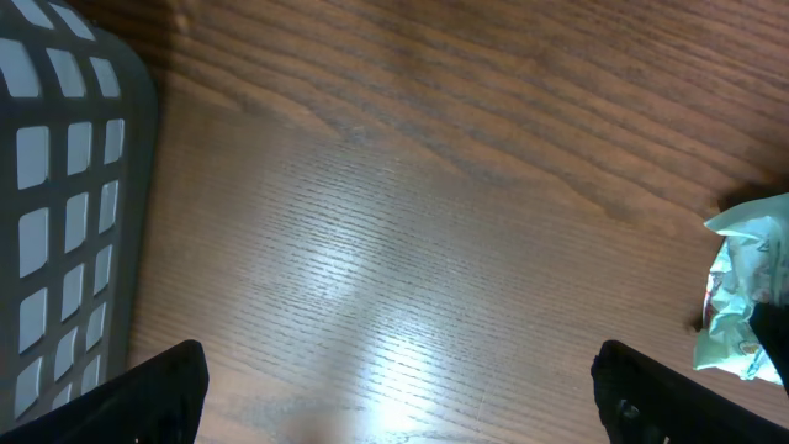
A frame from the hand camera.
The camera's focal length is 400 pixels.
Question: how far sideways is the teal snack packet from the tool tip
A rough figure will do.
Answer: 8 inches right

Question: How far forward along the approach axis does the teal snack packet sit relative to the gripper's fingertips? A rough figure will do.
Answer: approx. 5 inches

